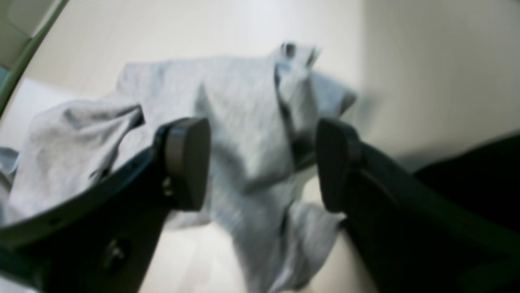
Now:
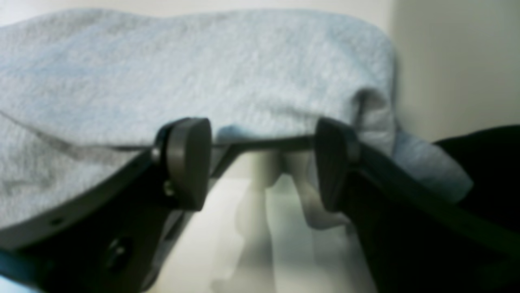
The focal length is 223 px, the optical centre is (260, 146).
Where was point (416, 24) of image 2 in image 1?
[379, 55]
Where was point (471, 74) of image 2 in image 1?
[448, 86]
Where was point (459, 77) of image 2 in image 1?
[435, 92]
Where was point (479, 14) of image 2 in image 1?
[444, 28]
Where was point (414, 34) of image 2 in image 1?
[379, 64]
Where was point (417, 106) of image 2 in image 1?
[393, 128]
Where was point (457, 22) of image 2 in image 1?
[421, 42]
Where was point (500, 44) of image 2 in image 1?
[476, 50]
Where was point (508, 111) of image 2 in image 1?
[505, 115]
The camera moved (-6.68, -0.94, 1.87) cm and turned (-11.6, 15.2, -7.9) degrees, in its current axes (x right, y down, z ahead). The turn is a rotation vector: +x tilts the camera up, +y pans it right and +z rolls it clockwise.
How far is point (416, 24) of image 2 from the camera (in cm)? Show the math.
Same point in image 1: (379, 55)
Lens distortion: small
Corrected for the turn = (379, 55) rotated by (11.6, -15.2, 7.9) degrees = (332, 24)
Disparity in x = 332 - 416 = -84 px
Pixels from centre = 332 - 260 = 72 px
Depth = (focal length * move right - pixels from centre * move ahead) / disparity = (223 * (-6.68) - 72 * 1.87) / (-84) = (-1489.64 - 134.64) / (-84) = -1624.28 / (-84) = 19.3 cm
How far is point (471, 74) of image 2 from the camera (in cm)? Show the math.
Same point in image 1: (448, 86)
Lens distortion: small
Corrected for the turn = (448, 86) rotated by (11.6, -15.2, 7.9) degrees = (379, 70)
Disparity in x = 379 - 471 = -92 px
Pixels from centre = 379 - 260 = 119 px
Depth = (focal length * move right - pixels from centre * move ahead) / disparity = (223 * (-6.68) - 119 * 1.87) / (-92) = (-1489.64 - 222.53) / (-92) = -1712.17 / (-92) = 18.6 cm
